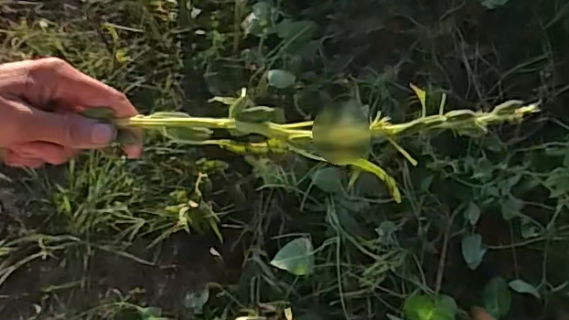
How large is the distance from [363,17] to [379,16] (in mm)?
41

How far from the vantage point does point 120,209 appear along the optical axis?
1308 millimetres

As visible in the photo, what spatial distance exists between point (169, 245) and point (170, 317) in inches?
6.65

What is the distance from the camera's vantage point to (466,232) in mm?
964

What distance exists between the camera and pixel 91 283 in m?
1.269

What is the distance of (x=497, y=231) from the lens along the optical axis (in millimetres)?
950

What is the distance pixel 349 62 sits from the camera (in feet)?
4.012

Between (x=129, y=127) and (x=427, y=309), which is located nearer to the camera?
(x=129, y=127)

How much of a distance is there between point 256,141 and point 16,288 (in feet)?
3.574

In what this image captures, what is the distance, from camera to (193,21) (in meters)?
1.470

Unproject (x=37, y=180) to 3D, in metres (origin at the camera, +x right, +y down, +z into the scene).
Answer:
(-0.617, 0.052, 1.392)

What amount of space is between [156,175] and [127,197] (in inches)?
3.43

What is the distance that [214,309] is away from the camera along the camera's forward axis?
3.964 feet

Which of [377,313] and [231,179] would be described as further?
[231,179]

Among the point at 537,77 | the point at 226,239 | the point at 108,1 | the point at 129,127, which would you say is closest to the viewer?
the point at 129,127

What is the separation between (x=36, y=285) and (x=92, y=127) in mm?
1052

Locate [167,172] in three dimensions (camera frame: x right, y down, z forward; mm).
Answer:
(-283, 30, 1351)

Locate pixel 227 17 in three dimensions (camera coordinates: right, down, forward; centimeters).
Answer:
(-15.6, -38.8, 151.8)

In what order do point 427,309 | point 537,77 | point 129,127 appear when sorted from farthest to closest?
1. point 537,77
2. point 427,309
3. point 129,127

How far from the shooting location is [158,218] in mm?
1226

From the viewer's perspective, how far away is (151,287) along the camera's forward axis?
129.8cm

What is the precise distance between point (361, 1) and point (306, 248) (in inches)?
23.31

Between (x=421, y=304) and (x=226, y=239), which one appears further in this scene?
(x=226, y=239)
